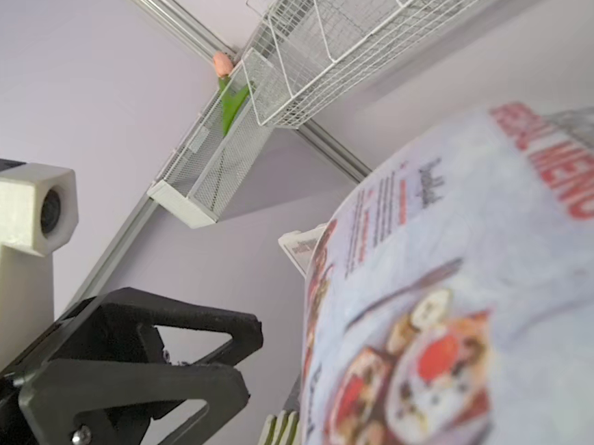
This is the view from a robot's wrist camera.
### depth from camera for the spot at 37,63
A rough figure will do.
~77 cm

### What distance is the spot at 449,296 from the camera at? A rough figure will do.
~7 cm

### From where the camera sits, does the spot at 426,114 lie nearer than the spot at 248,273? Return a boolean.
true

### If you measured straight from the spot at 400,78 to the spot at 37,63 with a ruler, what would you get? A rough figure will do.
~60 cm

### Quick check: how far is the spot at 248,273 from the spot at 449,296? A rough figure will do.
~81 cm

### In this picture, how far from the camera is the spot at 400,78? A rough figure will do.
~68 cm

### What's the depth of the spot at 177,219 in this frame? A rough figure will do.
~83 cm

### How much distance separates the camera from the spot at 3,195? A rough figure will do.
~17 cm

